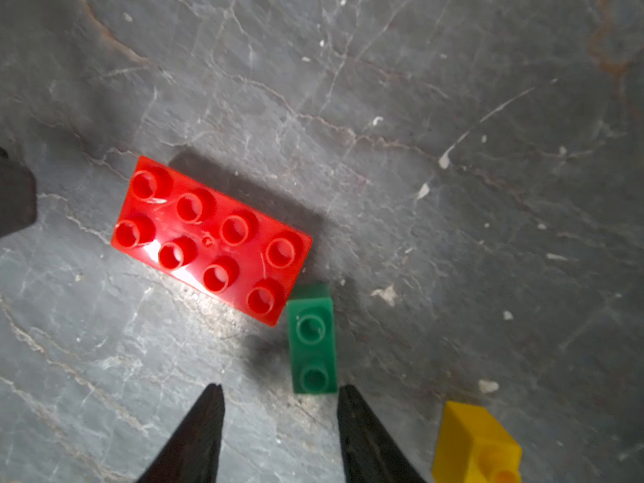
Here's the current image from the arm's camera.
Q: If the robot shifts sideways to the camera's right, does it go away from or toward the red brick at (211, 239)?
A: away from
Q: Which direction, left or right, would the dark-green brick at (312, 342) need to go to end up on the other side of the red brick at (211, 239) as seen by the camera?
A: left
